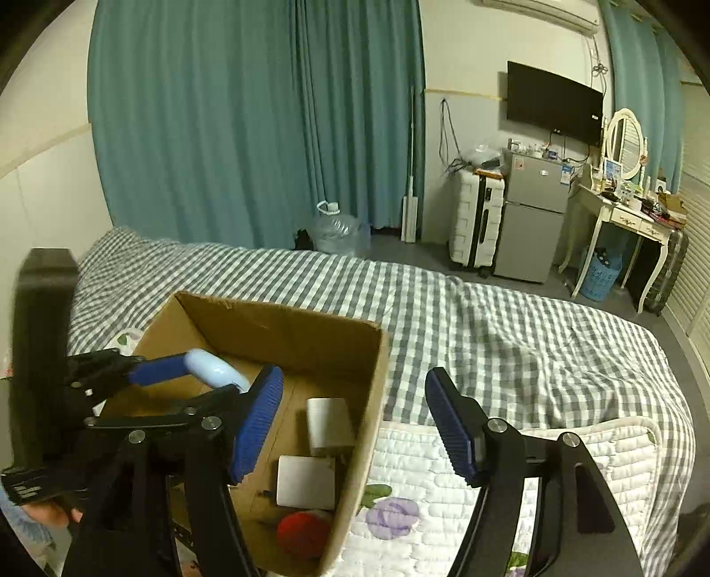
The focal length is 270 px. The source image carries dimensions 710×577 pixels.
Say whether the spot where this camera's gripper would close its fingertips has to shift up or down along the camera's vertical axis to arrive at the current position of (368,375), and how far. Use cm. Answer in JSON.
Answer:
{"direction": "down", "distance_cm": 3.9}

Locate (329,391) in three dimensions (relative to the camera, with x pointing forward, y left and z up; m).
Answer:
(0.272, 0.026, -0.096)

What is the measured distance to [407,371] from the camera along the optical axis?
0.289 m

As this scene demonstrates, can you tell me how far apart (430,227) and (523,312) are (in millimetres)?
1795

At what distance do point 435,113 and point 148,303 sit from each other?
191.8 centimetres

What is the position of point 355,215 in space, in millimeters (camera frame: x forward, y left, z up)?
(2190, -7, 681)

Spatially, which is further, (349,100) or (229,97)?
(349,100)

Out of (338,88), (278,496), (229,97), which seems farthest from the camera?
(338,88)

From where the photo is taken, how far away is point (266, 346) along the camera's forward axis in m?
0.269

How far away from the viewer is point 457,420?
0.083 m

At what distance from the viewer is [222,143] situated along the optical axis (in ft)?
3.785

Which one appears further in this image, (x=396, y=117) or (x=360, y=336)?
(x=396, y=117)

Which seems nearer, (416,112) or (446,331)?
(446,331)

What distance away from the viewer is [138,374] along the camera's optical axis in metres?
0.144

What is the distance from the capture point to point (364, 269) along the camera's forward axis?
1.362 ft

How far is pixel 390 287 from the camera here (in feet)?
1.257

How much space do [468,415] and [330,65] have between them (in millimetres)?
2281

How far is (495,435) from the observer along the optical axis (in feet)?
0.232

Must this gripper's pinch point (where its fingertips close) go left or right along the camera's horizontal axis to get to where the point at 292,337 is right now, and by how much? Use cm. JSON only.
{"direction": "left", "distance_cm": 5.8}

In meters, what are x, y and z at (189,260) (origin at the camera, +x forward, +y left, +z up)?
(0.494, 0.346, 0.079)

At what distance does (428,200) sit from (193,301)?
194.5 centimetres

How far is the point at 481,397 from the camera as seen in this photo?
0.248 meters

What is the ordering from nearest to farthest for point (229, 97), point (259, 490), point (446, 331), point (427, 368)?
point (259, 490)
point (427, 368)
point (446, 331)
point (229, 97)

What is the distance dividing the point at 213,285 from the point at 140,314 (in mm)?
149

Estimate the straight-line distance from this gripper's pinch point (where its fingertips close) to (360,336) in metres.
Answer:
0.086

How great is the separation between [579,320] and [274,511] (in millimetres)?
474

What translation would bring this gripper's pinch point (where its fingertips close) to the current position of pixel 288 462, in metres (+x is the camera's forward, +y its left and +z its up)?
(0.076, 0.060, -0.107)
